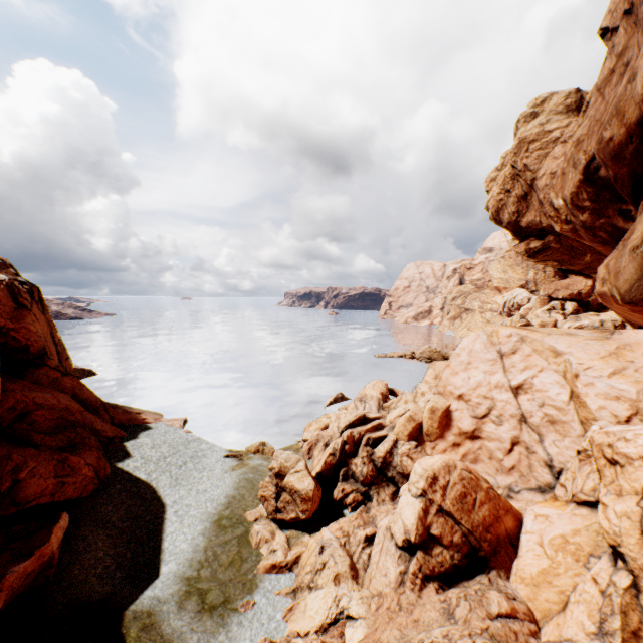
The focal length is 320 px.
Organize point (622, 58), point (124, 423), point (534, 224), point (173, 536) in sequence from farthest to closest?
point (534, 224), point (124, 423), point (173, 536), point (622, 58)

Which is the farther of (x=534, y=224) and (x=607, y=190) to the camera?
(x=534, y=224)

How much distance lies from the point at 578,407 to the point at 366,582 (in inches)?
410

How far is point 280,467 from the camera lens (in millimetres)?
17297

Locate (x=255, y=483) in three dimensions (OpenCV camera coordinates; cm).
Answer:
(-402, 991, 1964)

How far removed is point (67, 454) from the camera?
56.1 ft

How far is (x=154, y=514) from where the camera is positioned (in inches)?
632

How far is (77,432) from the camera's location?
18.6 meters

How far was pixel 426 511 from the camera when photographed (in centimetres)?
1133

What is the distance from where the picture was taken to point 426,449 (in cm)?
1747

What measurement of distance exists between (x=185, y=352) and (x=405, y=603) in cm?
6250

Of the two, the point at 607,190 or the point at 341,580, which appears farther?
the point at 341,580

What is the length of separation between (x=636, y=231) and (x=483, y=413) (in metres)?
10.1

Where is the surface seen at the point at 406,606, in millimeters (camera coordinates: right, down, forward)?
(2661, 8929, 10078)

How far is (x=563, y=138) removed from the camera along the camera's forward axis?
3588 cm

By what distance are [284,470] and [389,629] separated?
8791 millimetres

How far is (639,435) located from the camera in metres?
8.70

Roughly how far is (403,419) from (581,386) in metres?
8.48

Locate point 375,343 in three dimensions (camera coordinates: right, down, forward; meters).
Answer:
(13.27, 5.33, 79.38)

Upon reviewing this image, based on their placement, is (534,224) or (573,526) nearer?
(573,526)

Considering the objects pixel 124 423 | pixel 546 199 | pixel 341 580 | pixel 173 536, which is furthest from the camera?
pixel 546 199

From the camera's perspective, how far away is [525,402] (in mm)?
14344

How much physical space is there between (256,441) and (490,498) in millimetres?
19693
